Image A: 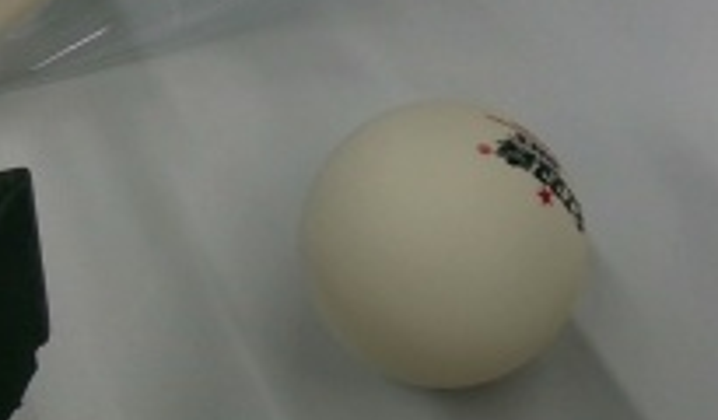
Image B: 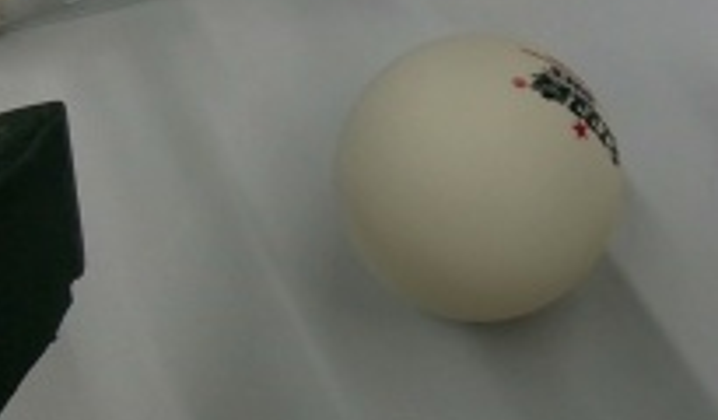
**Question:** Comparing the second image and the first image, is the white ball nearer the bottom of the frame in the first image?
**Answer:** yes

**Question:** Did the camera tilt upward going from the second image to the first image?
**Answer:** yes

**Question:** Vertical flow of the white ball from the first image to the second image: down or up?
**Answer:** up

